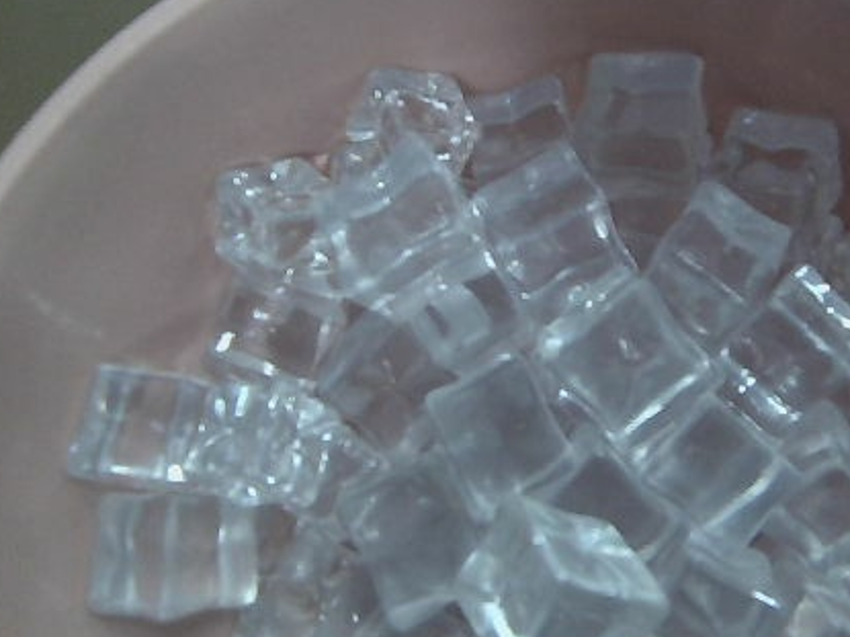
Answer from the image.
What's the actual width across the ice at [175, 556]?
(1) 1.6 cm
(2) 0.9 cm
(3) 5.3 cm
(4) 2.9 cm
4
